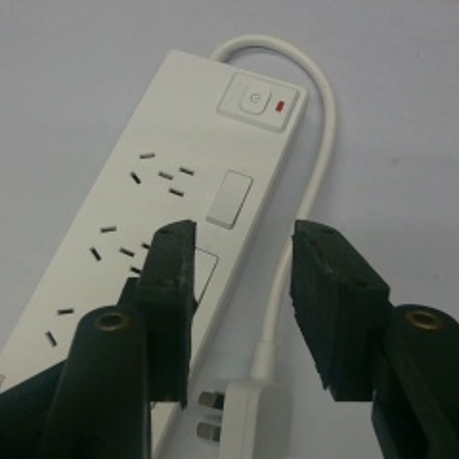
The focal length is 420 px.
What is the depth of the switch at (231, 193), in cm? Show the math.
Physical size: about 2.9 cm
Endpoints: (217, 225), (240, 174)
Apparent size = sqrt((240 - 217)^2 + (225 - 174)^2) = 56 px
Depth = focal length * physical size / apparent size = 420 * 2.9 / 56 = 21.8 cm
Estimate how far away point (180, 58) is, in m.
0.236
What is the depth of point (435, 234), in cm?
21.6
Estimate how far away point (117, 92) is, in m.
0.264
